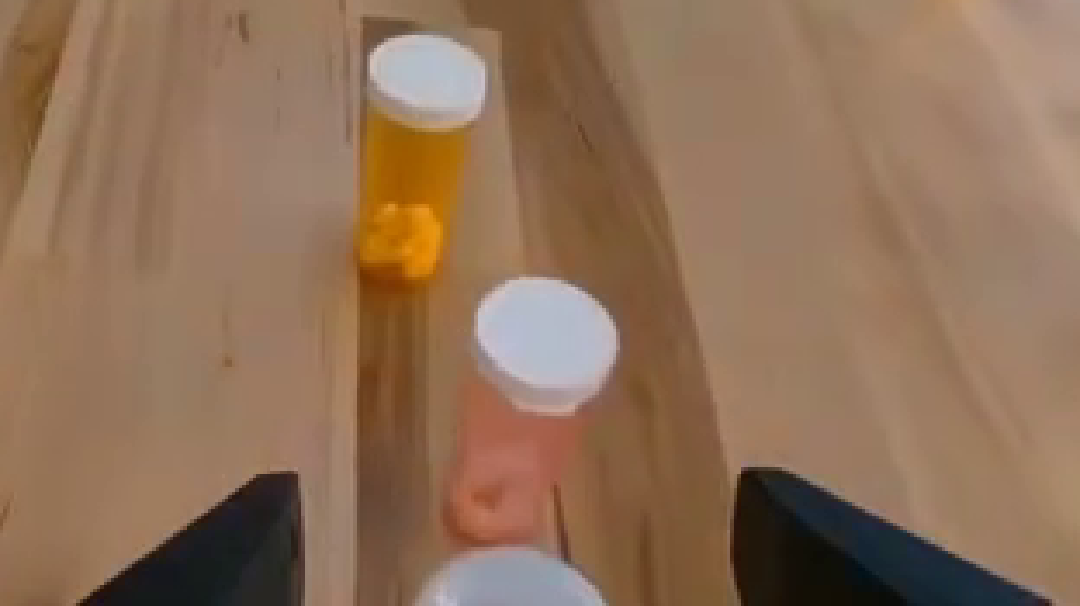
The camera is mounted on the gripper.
Can you estimate how wide the white cap near column 427, row 67 actually is?

about 2.6cm

please estimate depth for the small pink-bodied bottle near column 541, row 323

about 20.2cm

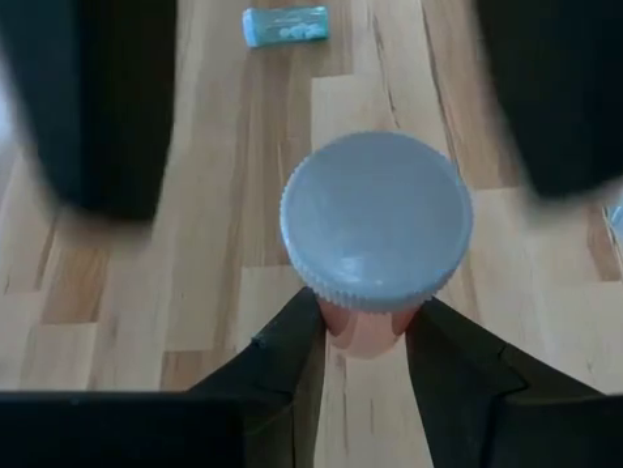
please estimate depth for the white cap near column 375, row 200

about 6.2cm

